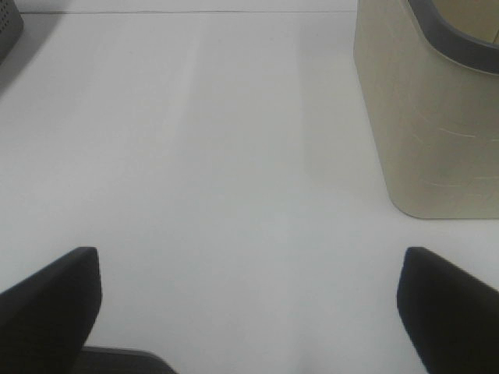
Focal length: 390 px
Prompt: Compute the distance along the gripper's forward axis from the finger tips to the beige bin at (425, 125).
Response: about 20.5cm

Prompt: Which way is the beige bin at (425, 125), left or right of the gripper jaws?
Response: right

